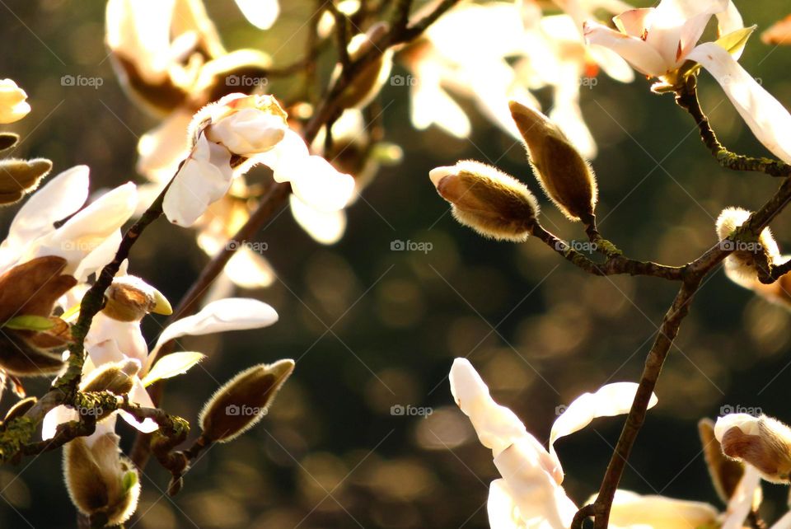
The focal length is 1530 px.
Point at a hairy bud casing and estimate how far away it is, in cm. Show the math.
Pixel: (487, 199)
Edge pixels: (432, 169), (534, 225)
Span in the image = √((534 − 432)² + (225 − 169)²) = 116 px
True span ≈ 2.9 cm
Distance from the camera = focal length × true span ÷ span in the image = 1530 × 2.9 ÷ 116 = 38.2 cm
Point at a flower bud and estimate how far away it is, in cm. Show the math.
Pixel: (557, 164)
Edge pixels: (516, 101), (591, 218)
Span in the image = √((591 − 516)² + (218 − 101)²) = 139 px
True span ≈ 3.5 cm
Distance from the camera = focal length × true span ÷ span in the image = 1530 × 3.5 ÷ 139 = 38.5 cm
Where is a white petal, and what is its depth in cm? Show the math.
Pixel: (221, 319)
Edge pixels: (156, 340), (273, 309)
Span in the image = √((273 − 156)² + (340 − 309)²) = 121 px
True span ≈ 3.1 cm
Distance from the camera = focal length × true span ÷ span in the image = 1530 × 3.1 ÷ 121 = 39.2 cm
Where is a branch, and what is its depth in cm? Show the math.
Pixel: (611, 260)
Edge pixels: (532, 232), (682, 278)
Span in the image = √((682 − 532)² + (278 − 232)²) = 157 px
True span ≈ 3.8 cm
Distance from the camera = focal length × true span ÷ span in the image = 1530 × 3.8 ÷ 157 = 37.0 cm
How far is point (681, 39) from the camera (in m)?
0.38
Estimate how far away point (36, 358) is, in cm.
35.6
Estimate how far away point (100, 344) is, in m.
0.40
